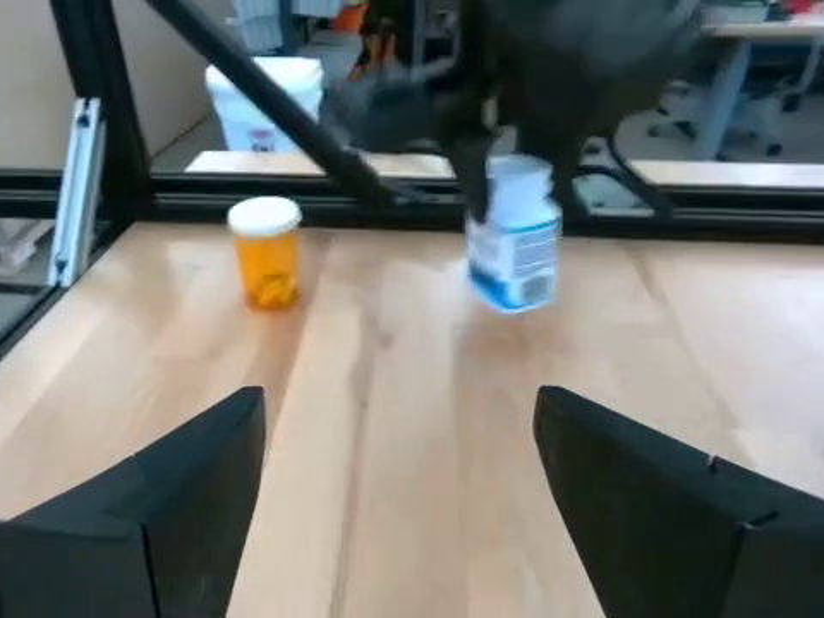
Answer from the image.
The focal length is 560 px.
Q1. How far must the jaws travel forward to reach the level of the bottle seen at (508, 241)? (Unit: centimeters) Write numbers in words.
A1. twenty-two centimetres

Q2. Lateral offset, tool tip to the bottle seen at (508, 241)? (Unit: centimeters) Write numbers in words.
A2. eight centimetres right

